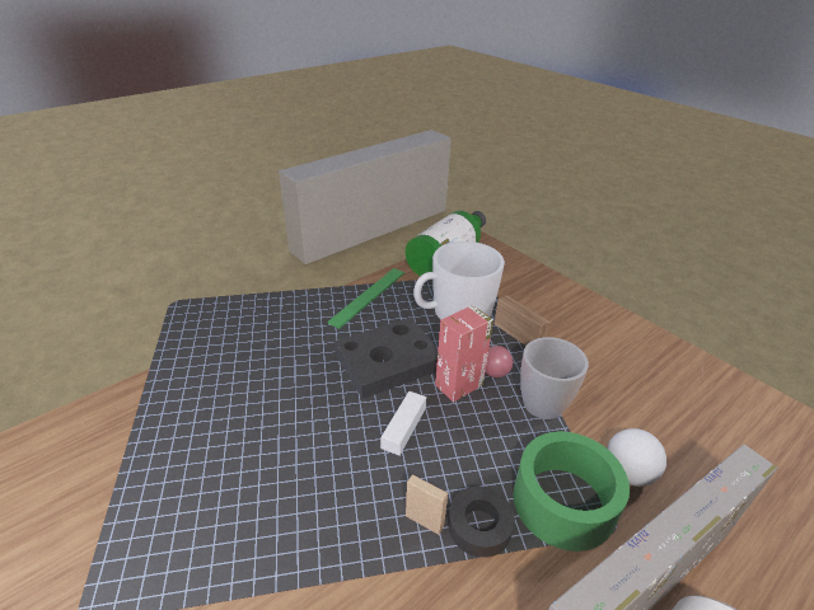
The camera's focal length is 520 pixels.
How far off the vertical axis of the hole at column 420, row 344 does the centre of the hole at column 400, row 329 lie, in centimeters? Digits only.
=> 4.0
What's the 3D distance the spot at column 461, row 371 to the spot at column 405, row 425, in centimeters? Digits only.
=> 8.9
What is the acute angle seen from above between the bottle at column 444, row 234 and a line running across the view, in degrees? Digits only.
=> 53
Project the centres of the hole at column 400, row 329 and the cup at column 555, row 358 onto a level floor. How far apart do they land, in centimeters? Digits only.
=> 20.3
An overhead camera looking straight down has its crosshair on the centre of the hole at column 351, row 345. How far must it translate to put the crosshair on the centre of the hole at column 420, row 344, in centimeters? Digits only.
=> 8.9
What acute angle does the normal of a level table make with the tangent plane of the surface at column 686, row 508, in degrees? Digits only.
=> 90
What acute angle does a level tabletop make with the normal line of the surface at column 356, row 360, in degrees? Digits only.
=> 89
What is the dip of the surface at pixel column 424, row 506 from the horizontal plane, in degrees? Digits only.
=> 90
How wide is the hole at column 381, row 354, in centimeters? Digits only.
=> 3.0
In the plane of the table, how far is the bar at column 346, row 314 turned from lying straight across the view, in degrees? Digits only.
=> 57
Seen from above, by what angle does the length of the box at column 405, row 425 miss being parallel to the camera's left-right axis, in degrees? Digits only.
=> 66
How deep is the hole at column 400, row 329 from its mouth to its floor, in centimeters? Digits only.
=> 1.7
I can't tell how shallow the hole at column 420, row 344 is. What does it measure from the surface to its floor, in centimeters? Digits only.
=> 0.7
